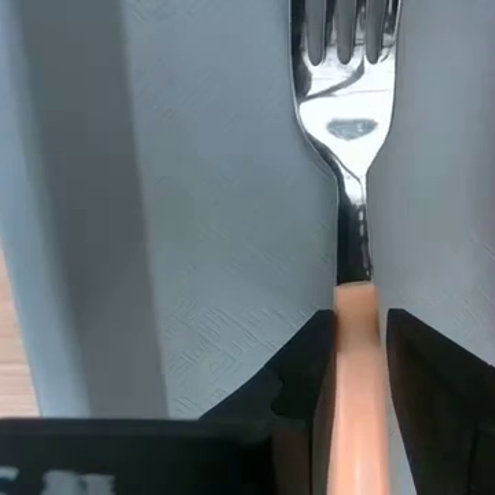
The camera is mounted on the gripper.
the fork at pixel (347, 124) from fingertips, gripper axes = Left 0.002 m / up 0.048 m / forward 0.009 m.
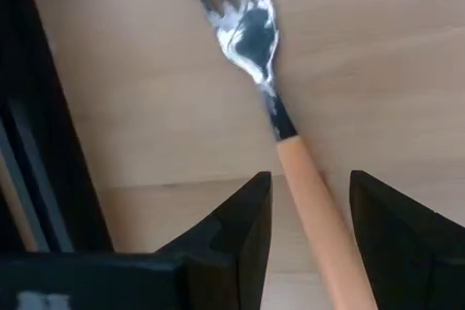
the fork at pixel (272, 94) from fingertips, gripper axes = Left 0.011 m / up 0.024 m / forward 0.027 m.
